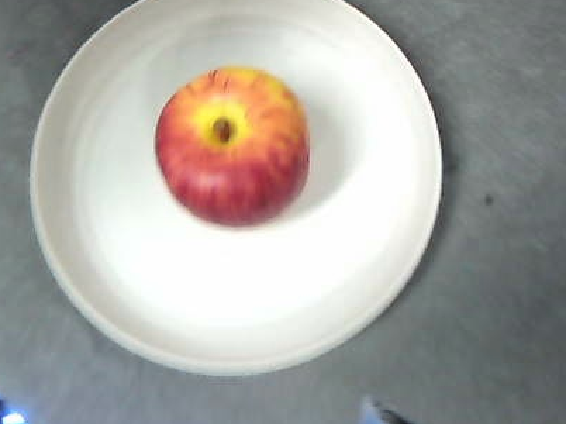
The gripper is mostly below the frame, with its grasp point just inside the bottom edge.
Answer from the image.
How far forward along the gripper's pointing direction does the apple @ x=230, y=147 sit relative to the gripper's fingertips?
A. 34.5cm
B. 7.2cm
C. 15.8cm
C. 15.8cm
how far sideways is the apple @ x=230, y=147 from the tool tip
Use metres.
0.014m to the right
